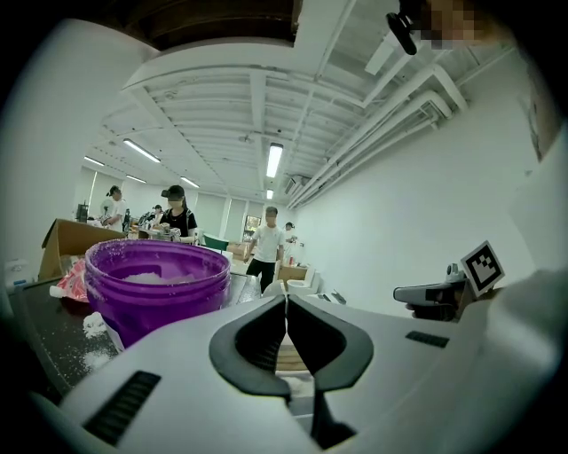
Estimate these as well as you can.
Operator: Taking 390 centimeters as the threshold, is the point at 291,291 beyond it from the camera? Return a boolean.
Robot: false
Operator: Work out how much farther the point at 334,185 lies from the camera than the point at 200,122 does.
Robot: 108 centimeters
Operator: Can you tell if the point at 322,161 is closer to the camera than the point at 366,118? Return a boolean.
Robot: false
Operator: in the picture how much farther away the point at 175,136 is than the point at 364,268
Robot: 39 centimeters
